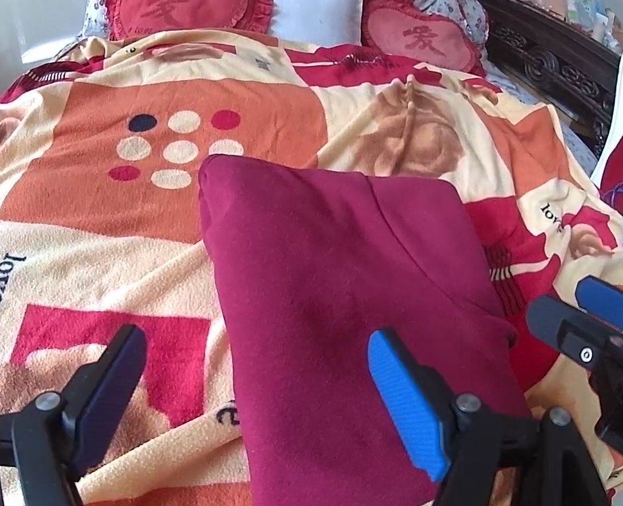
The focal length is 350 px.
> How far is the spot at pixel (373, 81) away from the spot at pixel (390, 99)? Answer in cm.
~8.5 centimetres
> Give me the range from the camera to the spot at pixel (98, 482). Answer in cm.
~13.9 centimetres
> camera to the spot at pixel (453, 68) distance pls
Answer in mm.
~842 millimetres
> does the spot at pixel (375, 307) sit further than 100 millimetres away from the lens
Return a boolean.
true
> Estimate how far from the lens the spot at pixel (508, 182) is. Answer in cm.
~41.6 centimetres
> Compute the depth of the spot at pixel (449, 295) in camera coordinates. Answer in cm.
~22.5 centimetres
